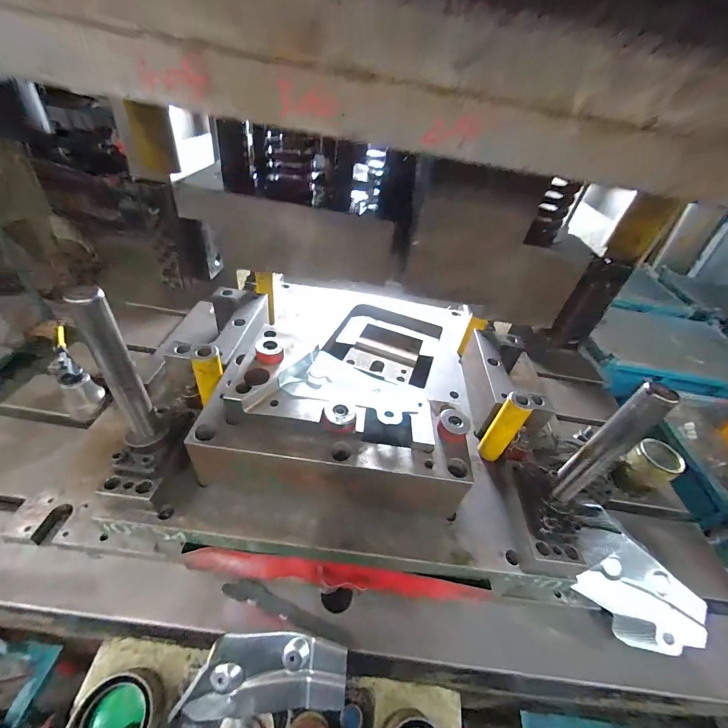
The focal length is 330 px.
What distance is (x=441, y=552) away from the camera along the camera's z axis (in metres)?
0.471

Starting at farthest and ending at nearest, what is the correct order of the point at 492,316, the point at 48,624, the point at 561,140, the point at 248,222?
the point at 48,624 → the point at 492,316 → the point at 248,222 → the point at 561,140

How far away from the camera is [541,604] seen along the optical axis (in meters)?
0.537

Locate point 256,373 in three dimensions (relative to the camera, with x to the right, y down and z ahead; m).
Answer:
(-0.148, 0.013, 0.458)

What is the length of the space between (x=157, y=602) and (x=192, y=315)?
690 millimetres

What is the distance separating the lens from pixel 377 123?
156 millimetres

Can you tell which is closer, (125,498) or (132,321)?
(125,498)

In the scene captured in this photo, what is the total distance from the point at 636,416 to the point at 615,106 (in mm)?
314

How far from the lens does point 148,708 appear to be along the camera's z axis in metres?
0.411

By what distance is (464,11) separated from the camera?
129 mm

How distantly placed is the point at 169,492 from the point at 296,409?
8.53 inches

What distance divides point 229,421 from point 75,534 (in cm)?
32.7

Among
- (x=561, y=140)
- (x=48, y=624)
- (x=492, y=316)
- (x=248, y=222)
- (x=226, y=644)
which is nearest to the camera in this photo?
(x=561, y=140)

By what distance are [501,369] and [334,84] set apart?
1.915ft

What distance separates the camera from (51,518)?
53.5cm

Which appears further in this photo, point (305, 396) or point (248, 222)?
point (305, 396)

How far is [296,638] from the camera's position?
1.537ft

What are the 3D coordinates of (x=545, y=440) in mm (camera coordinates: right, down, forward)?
(391, 164, 712)

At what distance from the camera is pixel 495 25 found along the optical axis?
129 millimetres

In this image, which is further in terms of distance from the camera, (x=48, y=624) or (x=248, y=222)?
(x=48, y=624)

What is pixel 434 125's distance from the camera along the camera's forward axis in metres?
0.154

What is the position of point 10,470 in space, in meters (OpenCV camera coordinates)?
(-0.654, 0.197, 0.624)

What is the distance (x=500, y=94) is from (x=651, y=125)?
71 millimetres
